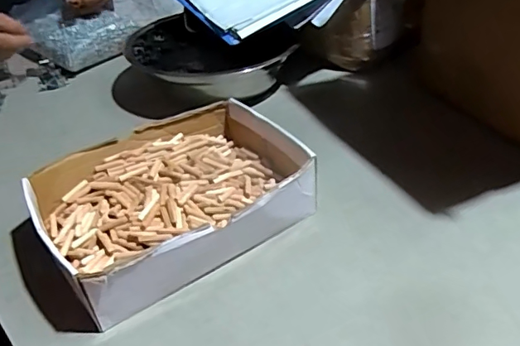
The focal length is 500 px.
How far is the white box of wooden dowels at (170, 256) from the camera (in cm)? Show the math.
Edge pixels: (53, 260), (286, 131)
Actual size ≈ 26.5 cm
Apparent size = sqrt((286 - 53)^2 + (260 - 131)^2) = 266 px
Distance from the camera = focal length * actual size / apparent size = 500 * 26.5 / 266 = 49.8 cm
